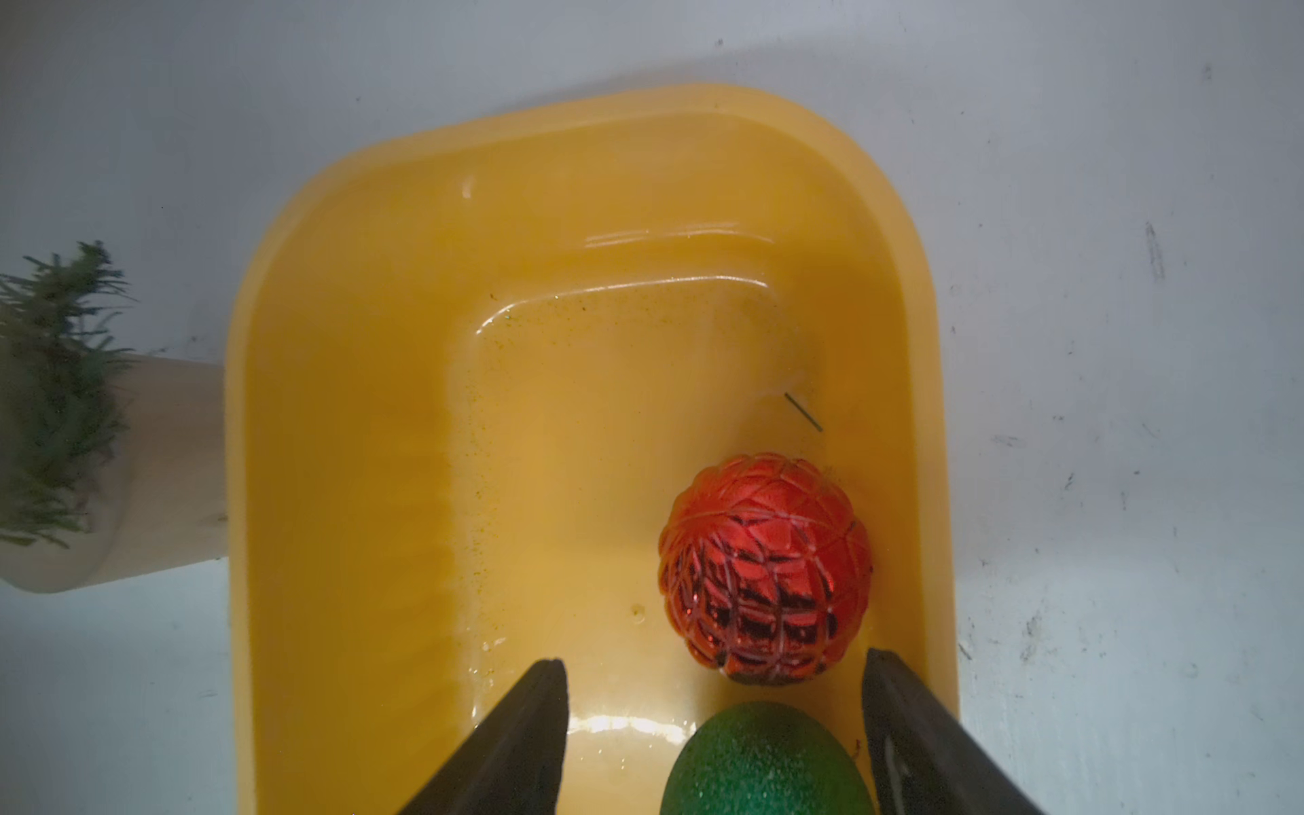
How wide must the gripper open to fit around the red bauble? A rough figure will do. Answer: 5 centimeters
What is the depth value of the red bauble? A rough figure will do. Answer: 11 centimeters
